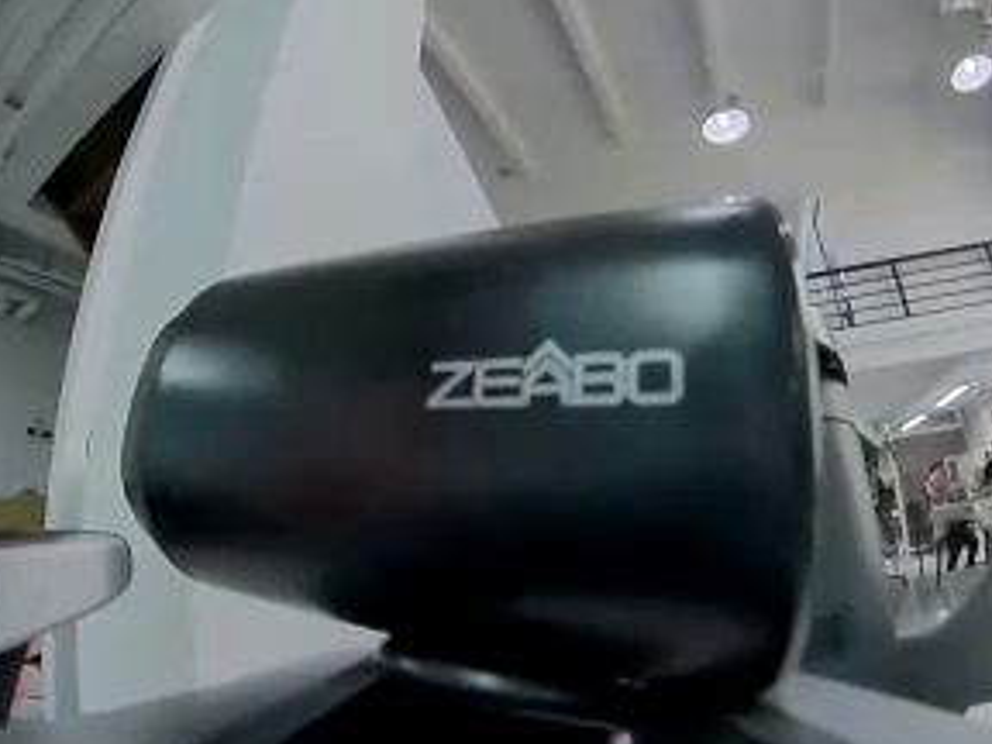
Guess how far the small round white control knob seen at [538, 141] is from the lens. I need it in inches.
I can't answer that: there isn't a small round white control knob in the photo.

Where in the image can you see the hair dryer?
[494, 456]

